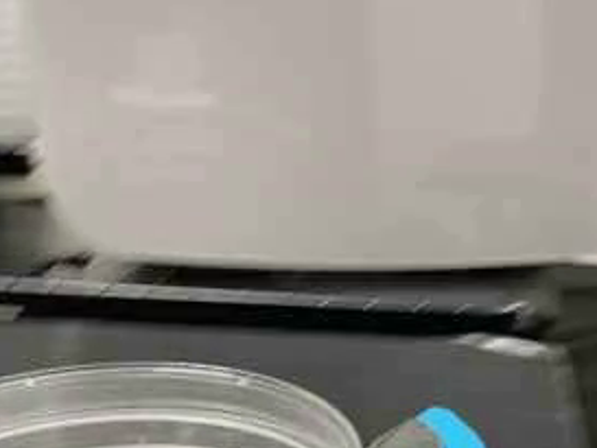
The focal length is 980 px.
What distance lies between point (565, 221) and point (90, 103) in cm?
20.0

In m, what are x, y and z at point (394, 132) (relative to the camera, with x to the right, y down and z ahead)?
(0.039, -0.037, 0.407)

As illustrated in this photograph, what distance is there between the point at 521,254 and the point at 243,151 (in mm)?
128

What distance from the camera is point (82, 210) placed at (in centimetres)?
40.5

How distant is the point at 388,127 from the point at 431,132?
18 mm

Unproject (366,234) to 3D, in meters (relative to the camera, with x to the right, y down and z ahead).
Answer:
(0.029, 0.004, 0.420)

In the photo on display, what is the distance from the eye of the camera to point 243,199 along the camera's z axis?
1.348 ft

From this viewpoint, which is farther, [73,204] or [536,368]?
[73,204]

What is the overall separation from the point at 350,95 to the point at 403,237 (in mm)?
64

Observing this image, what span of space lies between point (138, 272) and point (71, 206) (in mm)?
51

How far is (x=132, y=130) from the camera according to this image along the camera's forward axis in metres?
0.397

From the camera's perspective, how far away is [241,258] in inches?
16.57

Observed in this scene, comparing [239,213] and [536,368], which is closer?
[536,368]

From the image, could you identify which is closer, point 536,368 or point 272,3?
point 536,368

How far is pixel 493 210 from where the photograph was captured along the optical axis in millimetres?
421

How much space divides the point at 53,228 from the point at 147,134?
17.1cm

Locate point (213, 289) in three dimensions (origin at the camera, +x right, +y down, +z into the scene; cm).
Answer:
(-3.6, 2.8, 42.2)

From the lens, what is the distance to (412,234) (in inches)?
16.61

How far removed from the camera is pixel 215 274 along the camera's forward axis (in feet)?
1.422

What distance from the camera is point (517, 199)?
0.420 metres

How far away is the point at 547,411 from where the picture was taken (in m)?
0.264
